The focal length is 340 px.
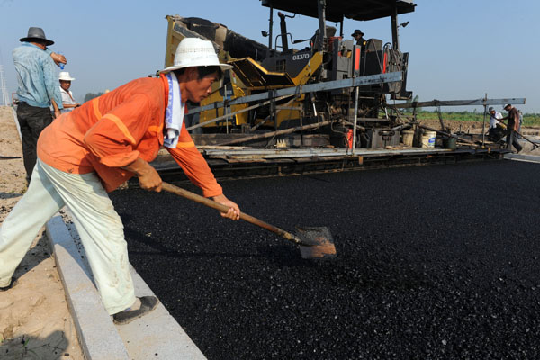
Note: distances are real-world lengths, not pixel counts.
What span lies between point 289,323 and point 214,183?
3.24 feet

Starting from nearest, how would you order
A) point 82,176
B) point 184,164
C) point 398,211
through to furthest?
1. point 82,176
2. point 184,164
3. point 398,211

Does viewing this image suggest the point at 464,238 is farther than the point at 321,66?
No

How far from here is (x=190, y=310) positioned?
214cm

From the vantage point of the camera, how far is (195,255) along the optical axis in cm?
289

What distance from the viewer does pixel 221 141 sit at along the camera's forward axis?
19.6 feet

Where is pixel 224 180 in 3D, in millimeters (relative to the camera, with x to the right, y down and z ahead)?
(-720, 7, 5453)

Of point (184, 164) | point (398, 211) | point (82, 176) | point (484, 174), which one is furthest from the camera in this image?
point (484, 174)

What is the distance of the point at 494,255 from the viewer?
3.06m

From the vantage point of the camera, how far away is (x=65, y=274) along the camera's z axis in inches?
84.5

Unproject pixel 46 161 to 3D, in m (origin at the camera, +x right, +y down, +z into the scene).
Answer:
(-1.12, -0.09, 1.72)

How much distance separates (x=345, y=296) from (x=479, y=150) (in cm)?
788

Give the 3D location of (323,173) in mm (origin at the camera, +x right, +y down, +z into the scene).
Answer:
(983, -124, 6316)

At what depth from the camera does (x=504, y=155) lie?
9555mm

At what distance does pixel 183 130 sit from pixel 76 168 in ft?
2.14

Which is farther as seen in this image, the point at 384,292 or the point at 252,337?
the point at 384,292

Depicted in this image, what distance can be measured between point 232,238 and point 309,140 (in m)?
3.66

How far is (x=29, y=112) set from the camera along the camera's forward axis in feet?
12.7

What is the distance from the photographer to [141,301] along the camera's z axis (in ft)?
6.66

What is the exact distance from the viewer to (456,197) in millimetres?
5043

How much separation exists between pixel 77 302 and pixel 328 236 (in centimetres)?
181

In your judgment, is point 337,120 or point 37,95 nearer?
point 37,95

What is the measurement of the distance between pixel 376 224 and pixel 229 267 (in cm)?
186
